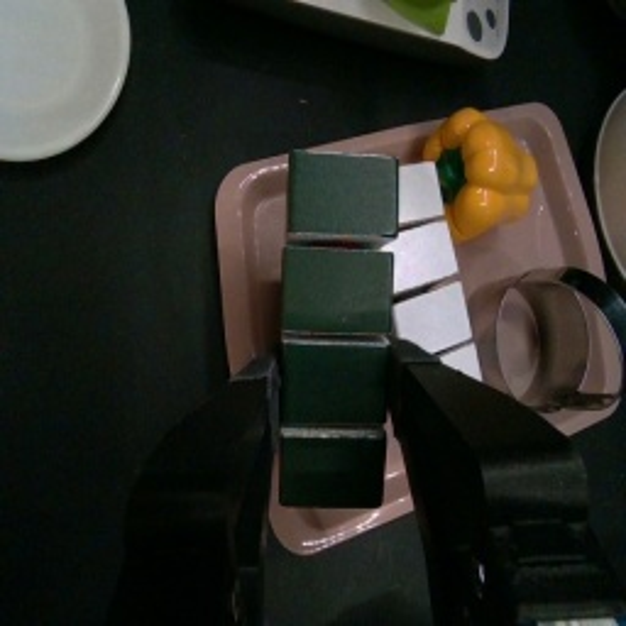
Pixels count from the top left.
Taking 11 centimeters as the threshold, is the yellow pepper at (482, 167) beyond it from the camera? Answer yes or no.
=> Yes
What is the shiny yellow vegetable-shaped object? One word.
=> Pepper
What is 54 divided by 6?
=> 54 divided by 6 is 9.
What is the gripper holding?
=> The gripper is holding a dark green, block-like object with several sections.
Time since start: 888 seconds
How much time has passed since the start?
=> 888 seconds
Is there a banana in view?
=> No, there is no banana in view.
